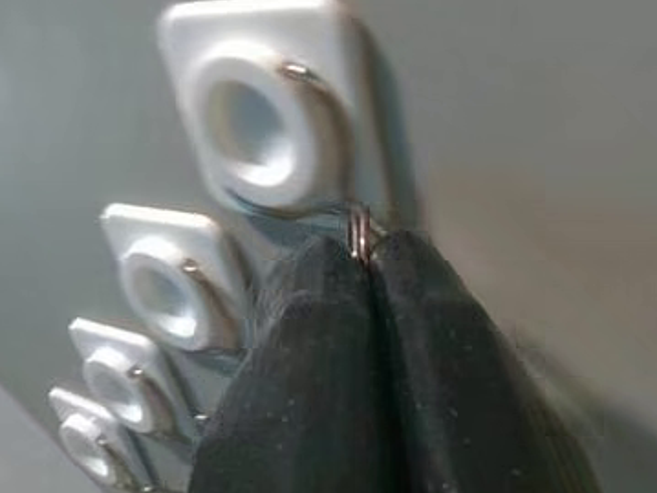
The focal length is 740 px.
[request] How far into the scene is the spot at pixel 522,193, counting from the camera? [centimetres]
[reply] Roughly 11.1 centimetres.
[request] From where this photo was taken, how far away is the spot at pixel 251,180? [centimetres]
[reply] Roughly 13.4 centimetres.
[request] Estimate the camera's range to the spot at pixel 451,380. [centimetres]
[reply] Roughly 6.7 centimetres.
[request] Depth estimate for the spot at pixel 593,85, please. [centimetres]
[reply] Roughly 9.6 centimetres.
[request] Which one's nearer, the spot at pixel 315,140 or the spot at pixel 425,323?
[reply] The spot at pixel 425,323.
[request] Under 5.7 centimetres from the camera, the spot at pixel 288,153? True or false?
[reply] False.
